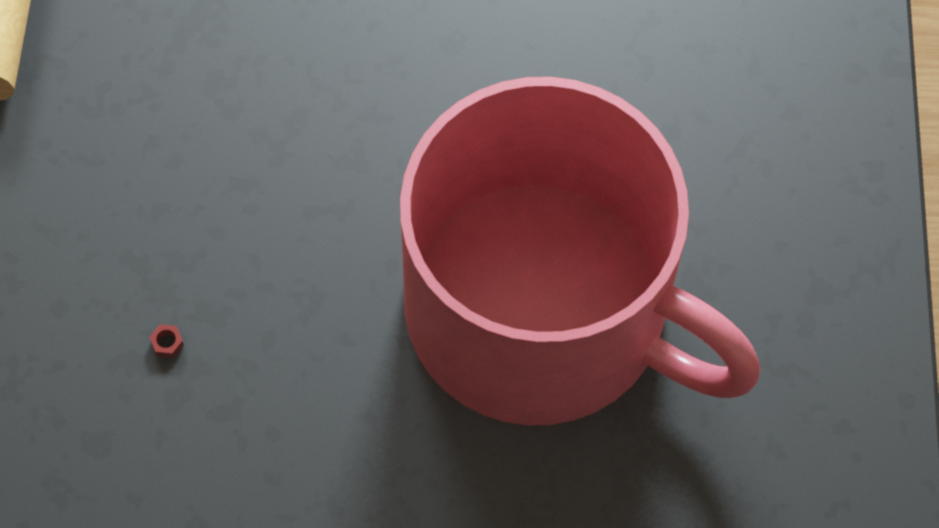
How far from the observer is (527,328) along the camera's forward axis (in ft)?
2.544

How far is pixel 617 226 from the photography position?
2.590 ft

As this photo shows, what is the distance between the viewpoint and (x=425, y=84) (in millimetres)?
813

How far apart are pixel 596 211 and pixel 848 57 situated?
109 mm

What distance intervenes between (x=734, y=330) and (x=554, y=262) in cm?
9.5

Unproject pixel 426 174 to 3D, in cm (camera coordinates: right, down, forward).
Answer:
(-1.4, -2.8, 73.3)

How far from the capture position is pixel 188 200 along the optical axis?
31.33 inches

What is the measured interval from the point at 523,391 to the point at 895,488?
129 millimetres

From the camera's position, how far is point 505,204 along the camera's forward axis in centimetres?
79.2

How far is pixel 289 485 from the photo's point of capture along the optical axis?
0.758 meters

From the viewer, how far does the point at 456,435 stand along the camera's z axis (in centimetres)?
76.5

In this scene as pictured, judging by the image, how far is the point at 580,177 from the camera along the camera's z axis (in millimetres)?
782

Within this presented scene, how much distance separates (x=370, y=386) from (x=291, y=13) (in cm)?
14.3

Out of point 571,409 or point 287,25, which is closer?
point 571,409

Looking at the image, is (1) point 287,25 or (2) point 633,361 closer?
(2) point 633,361

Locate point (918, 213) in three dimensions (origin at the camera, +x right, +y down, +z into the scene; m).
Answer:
(0.155, -0.018, 0.797)

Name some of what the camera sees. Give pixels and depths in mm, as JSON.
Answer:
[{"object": "nut", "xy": [163, 332], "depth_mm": 775}]
